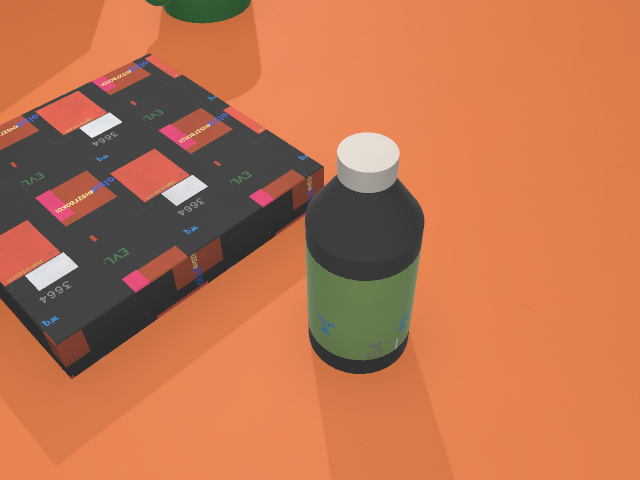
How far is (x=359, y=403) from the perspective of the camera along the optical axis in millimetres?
413

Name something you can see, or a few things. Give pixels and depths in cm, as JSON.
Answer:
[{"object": "bottle", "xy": [362, 258], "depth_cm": 35.2}]

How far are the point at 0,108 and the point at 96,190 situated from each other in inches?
7.53

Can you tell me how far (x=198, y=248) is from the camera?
1.473 ft

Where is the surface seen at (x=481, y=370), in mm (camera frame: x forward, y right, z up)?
(428, 97, -79)

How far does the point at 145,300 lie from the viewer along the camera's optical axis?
1.431 feet

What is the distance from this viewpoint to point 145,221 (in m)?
0.466

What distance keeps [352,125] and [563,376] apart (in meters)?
0.270

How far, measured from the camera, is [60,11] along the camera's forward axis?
0.722m

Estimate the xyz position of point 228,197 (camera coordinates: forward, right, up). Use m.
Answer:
(0.481, -0.062, 0.029)

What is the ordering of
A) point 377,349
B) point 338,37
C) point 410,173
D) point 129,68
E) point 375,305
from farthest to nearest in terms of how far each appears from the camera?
point 338,37 → point 129,68 → point 410,173 → point 377,349 → point 375,305

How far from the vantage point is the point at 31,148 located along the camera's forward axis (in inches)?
20.37

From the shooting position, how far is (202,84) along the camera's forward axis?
0.633 meters

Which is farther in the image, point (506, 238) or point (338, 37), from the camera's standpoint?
point (338, 37)

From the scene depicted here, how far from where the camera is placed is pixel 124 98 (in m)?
0.559

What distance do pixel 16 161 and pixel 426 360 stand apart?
0.319 meters

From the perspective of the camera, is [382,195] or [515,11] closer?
[382,195]

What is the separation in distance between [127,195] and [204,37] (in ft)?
0.864
